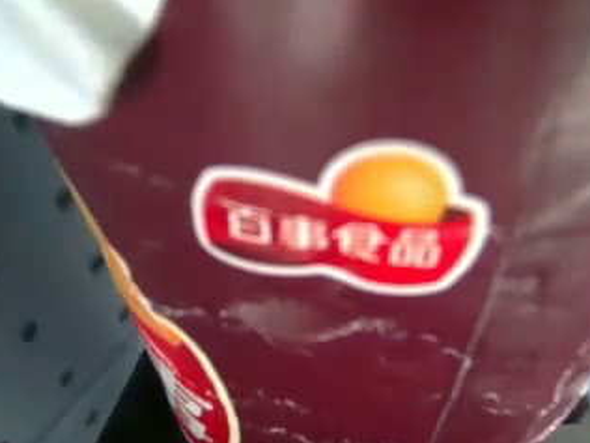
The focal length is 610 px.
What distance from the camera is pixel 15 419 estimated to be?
15.7 centimetres

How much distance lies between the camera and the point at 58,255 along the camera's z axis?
15.1 cm

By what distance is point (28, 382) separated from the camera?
0.514 feet

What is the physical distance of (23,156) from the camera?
13.1 cm

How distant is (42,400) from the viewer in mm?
164

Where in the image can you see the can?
[439,298]

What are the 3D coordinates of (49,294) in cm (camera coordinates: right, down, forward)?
(-6.2, 1.8, 15.2)

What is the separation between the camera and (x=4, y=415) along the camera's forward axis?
0.500ft

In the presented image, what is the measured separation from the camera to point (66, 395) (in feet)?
0.563

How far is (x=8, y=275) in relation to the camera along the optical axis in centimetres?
13.8

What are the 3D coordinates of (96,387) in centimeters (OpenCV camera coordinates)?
(-6.1, 5.1, 18.3)
